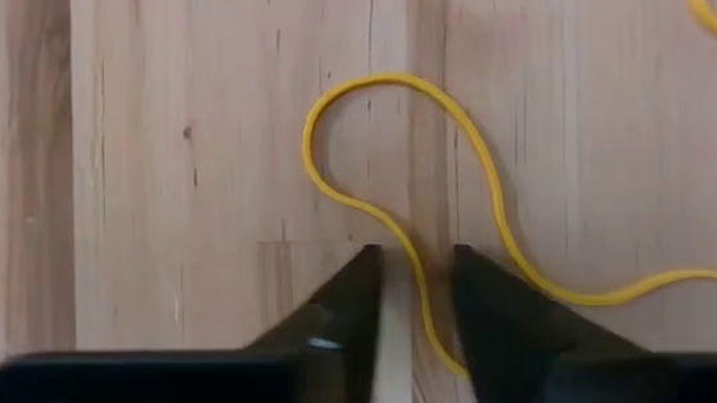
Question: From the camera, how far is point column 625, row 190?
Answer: about 97mm

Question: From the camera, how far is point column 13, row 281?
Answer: about 115mm

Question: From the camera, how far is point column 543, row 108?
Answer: about 98mm

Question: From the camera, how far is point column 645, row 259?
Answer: about 94mm

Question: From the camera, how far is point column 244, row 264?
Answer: about 106mm

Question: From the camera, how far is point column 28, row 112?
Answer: about 111mm

